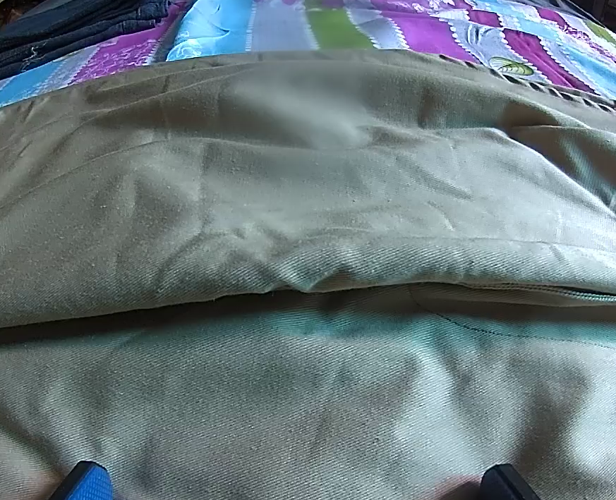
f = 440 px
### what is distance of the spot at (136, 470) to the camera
10.1 centimetres

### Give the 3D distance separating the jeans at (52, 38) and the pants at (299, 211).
49.7 centimetres

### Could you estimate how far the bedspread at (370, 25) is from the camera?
40.4 centimetres

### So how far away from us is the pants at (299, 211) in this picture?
15.3 centimetres

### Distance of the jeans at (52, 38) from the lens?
43.3 centimetres

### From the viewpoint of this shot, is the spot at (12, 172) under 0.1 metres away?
no

